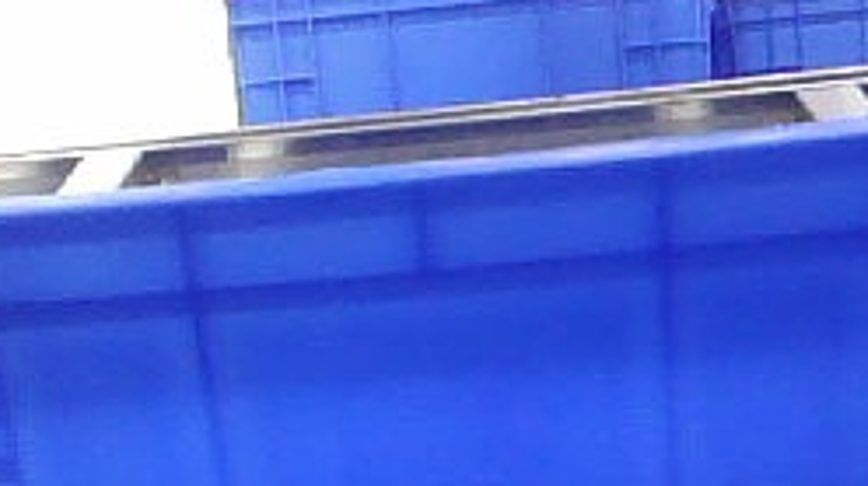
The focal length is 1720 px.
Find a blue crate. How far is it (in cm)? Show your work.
Pixel: (582, 22)
Opposite edges: (236, 59), (709, 11)
Apparent size = √((709 - 236)² + (59 - 11)²) = 475 px
Actual size ≈ 41.5 cm
Depth = focal length · actual size / apparent size = 1720 · 41.5 / 475 = 150.3 cm
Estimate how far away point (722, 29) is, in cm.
184.2
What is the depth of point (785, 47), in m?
1.84
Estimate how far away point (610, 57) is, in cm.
150.6
